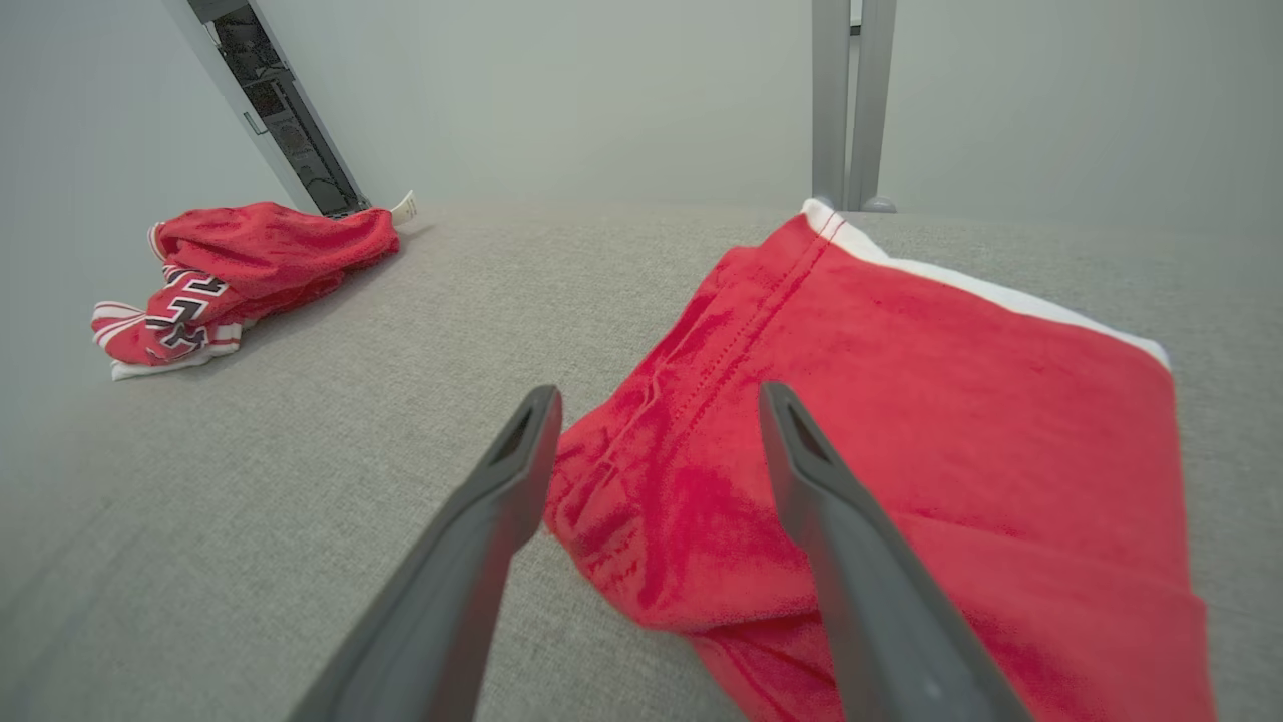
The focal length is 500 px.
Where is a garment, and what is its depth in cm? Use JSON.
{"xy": [256, 257], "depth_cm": 31.1}
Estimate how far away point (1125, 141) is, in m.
0.439
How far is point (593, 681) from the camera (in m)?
0.139
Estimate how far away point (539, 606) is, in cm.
15.8
